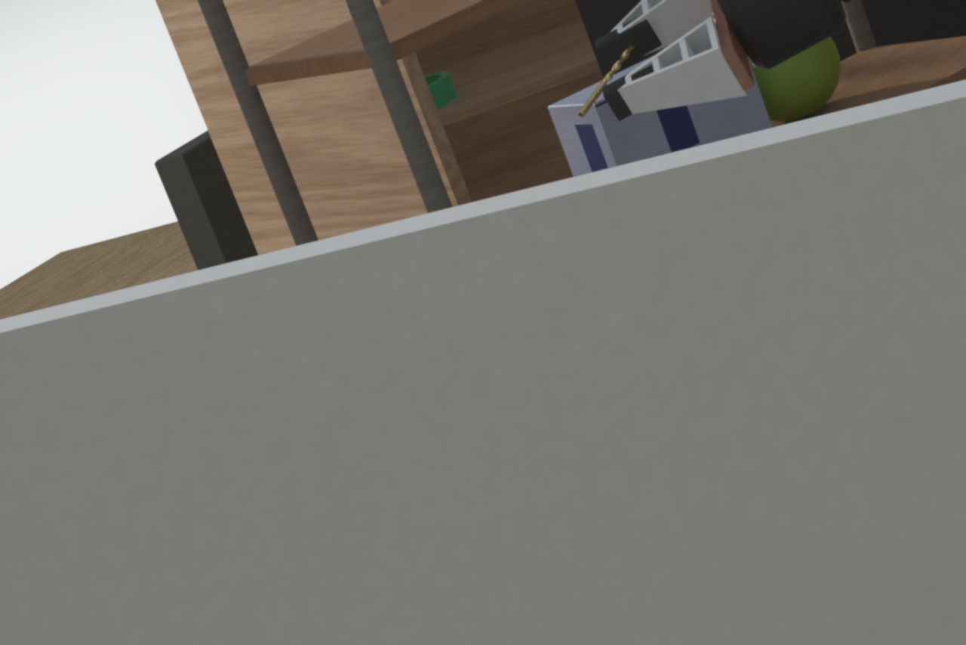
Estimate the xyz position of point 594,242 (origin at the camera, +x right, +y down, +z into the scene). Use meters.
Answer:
(0.033, -0.024, 0.766)

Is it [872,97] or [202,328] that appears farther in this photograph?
[872,97]

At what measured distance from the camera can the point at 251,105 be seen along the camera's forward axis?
5.349 feet

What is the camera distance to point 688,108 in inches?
66.40

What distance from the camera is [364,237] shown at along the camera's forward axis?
0.814 meters

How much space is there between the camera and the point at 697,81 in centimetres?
117.3

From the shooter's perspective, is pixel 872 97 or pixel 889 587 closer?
pixel 889 587

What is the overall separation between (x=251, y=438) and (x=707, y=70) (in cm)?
38.8

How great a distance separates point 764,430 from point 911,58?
1.090 metres

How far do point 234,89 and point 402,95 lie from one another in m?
0.187

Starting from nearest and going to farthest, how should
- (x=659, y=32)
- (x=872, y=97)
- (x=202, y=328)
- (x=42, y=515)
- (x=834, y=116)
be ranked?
(x=834, y=116)
(x=202, y=328)
(x=42, y=515)
(x=659, y=32)
(x=872, y=97)

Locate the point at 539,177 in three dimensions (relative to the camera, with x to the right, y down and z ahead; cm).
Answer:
(6.1, -15.6, 278.3)

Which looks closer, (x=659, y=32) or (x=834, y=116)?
(x=834, y=116)

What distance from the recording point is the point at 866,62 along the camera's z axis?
185.4cm

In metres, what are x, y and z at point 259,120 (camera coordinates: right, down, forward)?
(-0.141, -0.127, 1.633)

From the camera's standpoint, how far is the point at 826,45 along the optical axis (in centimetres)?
173.0

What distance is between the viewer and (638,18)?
1.241 metres

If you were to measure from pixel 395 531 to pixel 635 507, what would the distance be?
0.295 feet

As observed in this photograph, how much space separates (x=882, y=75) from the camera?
1789 millimetres

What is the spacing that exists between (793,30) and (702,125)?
51.4cm

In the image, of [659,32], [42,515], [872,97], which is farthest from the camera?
[872,97]

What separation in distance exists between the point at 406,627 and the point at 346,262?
13.0 cm

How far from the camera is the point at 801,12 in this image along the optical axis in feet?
3.849
